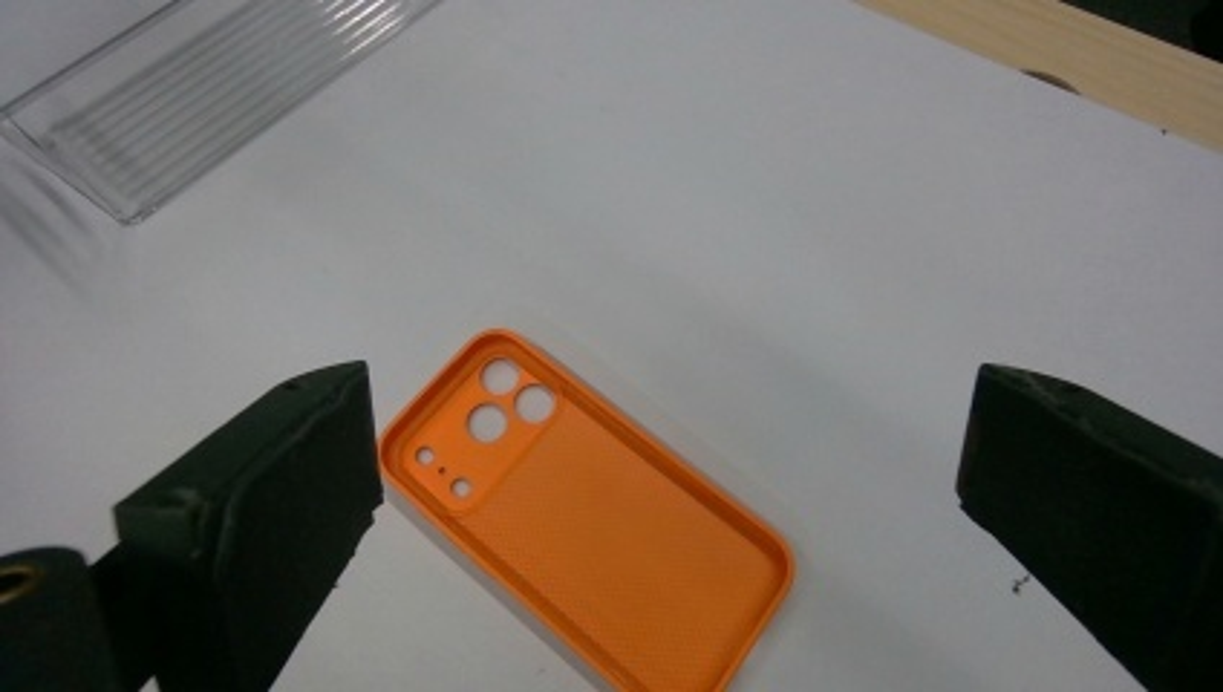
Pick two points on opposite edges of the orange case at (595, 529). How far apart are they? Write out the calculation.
Real size ≈ 15.5 cm
Edge pixels: (424, 392), (746, 649)
Size in pixels = √((746 - 424)² + (649 - 392)²) = 412 px
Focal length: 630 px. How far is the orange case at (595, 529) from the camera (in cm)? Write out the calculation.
Depth = focal length × real size / size in pixels = 630 × 15.5 / 412 = 23.7 cm
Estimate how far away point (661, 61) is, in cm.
33.4
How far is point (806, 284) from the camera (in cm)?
27.3
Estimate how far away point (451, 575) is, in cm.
23.0
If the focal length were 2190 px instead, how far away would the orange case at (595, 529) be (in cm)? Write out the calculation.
Depth = focal length × real size / size in pixels = 2190 × 15.5 / 412 = 82.4 cm
